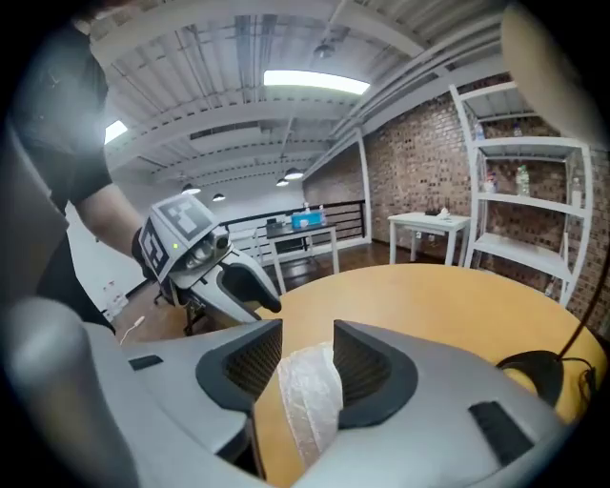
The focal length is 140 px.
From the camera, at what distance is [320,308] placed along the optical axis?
36.4 centimetres

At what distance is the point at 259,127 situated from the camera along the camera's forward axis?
2.100 metres

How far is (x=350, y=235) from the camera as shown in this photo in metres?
3.097

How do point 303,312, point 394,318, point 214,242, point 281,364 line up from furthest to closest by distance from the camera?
point 303,312
point 394,318
point 281,364
point 214,242

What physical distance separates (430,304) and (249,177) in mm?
5663

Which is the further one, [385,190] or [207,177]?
[207,177]

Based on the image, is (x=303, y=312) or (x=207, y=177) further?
(x=207, y=177)

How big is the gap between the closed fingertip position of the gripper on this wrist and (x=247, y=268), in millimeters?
126

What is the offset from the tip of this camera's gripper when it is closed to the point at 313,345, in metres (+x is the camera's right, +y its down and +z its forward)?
(0.020, 0.144, 0.146)

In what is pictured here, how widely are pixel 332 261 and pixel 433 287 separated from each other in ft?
6.784

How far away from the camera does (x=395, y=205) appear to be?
88.27 inches

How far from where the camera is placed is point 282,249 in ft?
8.926

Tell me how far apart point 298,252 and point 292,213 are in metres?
0.817

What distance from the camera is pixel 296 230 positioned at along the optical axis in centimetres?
156.2

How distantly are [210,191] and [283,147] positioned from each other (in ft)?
11.059

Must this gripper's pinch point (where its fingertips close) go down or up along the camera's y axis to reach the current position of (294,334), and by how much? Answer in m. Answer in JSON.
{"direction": "down", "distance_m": 0.143}

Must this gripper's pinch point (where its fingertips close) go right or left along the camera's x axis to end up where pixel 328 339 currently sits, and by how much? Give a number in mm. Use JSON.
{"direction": "right", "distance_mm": 51}

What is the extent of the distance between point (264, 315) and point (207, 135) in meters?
3.152

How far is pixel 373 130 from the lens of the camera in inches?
82.70

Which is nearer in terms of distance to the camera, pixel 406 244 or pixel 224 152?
pixel 406 244

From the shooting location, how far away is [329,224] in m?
1.592

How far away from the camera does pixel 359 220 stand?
307.1 cm

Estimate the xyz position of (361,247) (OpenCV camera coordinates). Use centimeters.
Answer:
(111.9, 1.6, 281.1)

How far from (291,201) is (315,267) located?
365.2 cm

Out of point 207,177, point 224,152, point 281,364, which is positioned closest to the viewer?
point 281,364

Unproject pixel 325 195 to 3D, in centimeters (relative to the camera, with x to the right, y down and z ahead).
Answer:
(63.9, -172.8, 470.6)

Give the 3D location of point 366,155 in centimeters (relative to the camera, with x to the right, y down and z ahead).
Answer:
(122.8, -186.7, 253.8)
